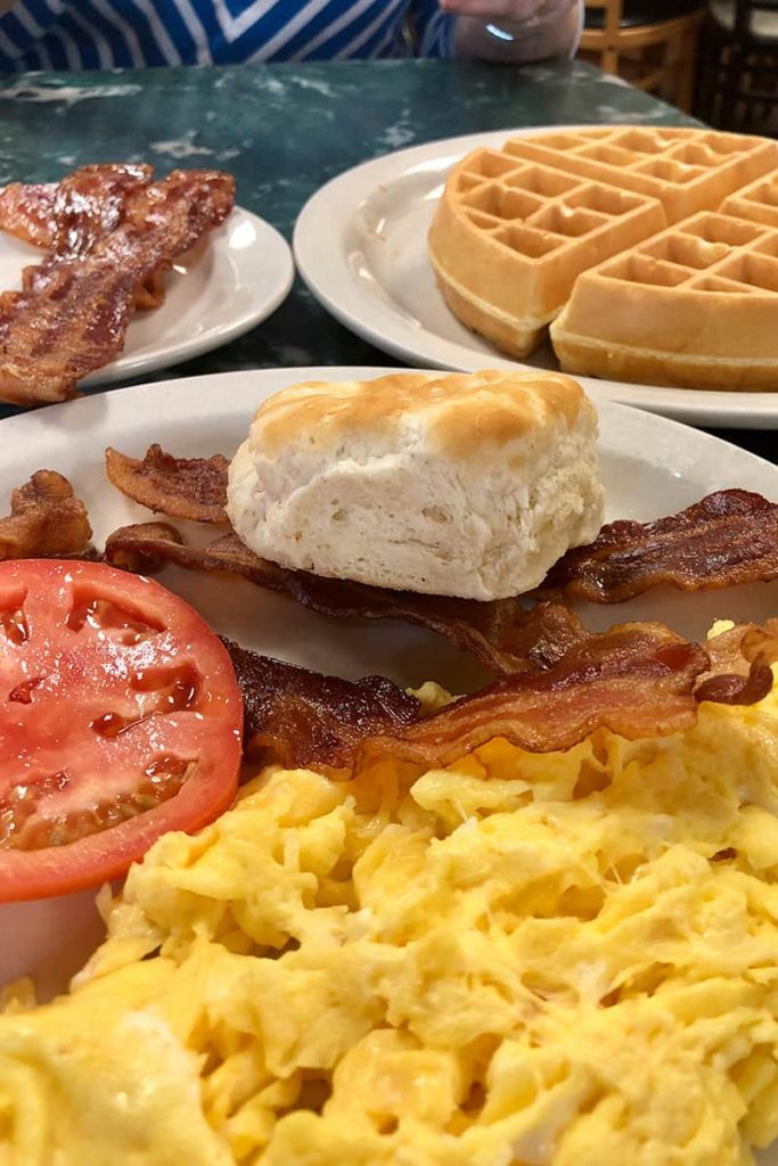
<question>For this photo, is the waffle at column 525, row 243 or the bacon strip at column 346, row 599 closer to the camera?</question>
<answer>bacon strip</answer>
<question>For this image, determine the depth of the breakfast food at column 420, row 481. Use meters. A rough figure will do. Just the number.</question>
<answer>0.28</answer>
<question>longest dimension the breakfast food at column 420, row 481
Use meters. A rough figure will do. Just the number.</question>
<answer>0.07</answer>
